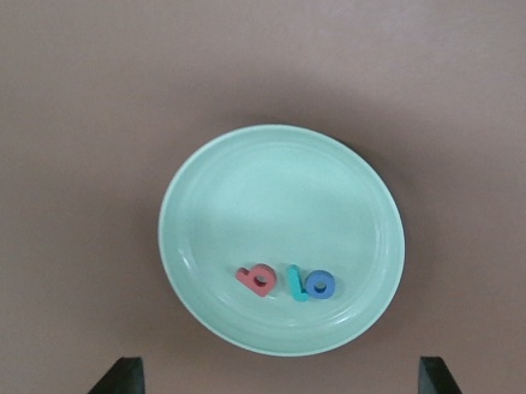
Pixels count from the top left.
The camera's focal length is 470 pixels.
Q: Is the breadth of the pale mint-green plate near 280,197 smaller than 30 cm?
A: Yes
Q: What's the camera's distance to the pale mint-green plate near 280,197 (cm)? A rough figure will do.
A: Around 38 cm.
